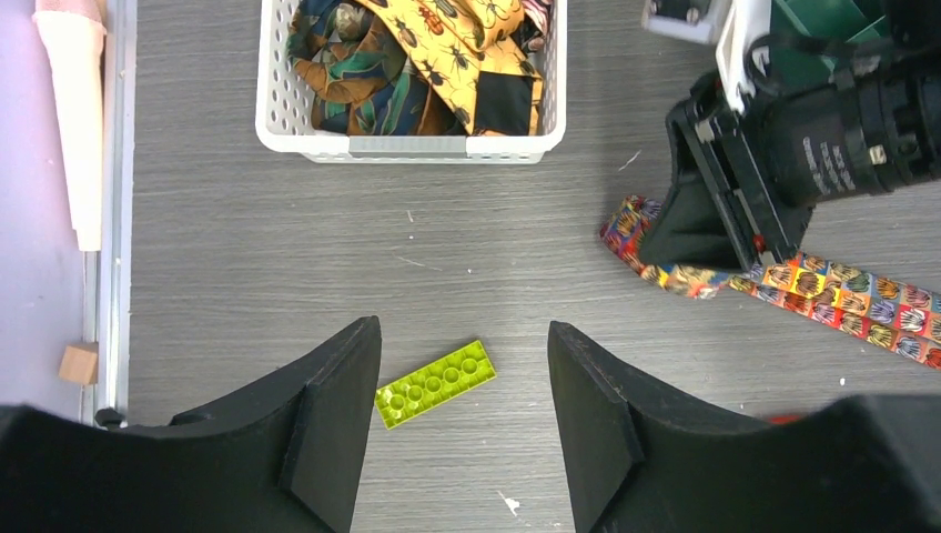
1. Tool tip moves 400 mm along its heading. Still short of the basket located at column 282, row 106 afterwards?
no
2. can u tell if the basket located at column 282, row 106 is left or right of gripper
left
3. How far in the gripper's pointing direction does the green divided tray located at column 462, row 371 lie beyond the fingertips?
around 0.10 m
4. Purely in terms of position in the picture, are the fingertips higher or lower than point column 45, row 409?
higher
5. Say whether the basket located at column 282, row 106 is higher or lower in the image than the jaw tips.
higher
